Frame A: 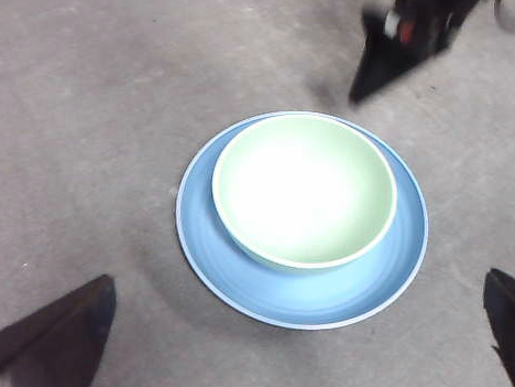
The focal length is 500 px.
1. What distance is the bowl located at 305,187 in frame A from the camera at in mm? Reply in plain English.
The camera depth at the bowl located at 305,187 in frame A is 433mm.
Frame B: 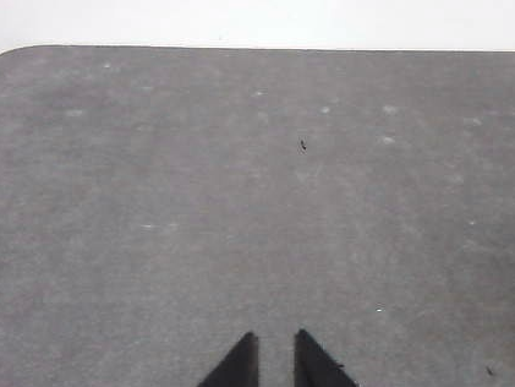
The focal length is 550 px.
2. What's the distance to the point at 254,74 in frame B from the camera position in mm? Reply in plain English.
Measured from the camera, the point at 254,74 in frame B is 652mm away.
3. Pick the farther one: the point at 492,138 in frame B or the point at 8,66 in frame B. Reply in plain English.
For the point at 492,138 in frame B versus the point at 8,66 in frame B, the deeper object is the point at 8,66 in frame B.
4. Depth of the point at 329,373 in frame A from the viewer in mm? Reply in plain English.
Relative to the camera, the point at 329,373 in frame A sits at a depth of 356mm.
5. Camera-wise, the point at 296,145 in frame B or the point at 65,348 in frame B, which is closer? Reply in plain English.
Of the point at 296,145 in frame B and the point at 65,348 in frame B, the one in front from the camera's view is the point at 65,348 in frame B.
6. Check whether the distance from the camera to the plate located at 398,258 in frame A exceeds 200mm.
Yes
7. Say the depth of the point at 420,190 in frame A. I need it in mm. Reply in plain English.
The point at 420,190 in frame A has a depth from the camera of 444mm.
